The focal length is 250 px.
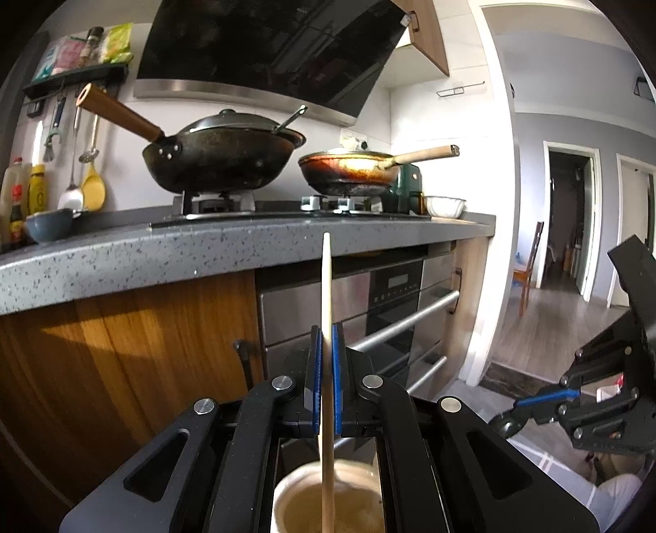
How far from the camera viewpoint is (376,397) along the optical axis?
6.8cm

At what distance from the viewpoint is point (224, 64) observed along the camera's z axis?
52.4 centimetres

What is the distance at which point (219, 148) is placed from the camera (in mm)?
361

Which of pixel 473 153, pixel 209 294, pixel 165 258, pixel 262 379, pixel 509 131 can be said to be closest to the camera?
pixel 165 258

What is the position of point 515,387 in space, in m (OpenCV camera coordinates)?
(0.982, 0.616, 0.951)

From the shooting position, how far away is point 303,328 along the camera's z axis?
13.78 inches

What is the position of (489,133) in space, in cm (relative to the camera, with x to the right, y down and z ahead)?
(70.3, -59.7, 81.5)

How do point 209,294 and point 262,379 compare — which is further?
point 262,379

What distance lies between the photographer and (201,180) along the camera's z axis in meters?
0.400

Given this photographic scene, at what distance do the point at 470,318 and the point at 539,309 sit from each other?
183.2 centimetres

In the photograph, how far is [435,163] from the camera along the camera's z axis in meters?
1.059

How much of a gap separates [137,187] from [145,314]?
1.929ft

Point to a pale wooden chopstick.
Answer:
[326,287]

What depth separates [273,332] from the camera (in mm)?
318

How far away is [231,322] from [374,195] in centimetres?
58.9

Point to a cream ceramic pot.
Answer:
[304,500]

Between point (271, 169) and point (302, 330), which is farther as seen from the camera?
point (271, 169)

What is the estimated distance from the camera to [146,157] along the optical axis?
36.9 cm

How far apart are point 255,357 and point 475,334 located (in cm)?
108.5
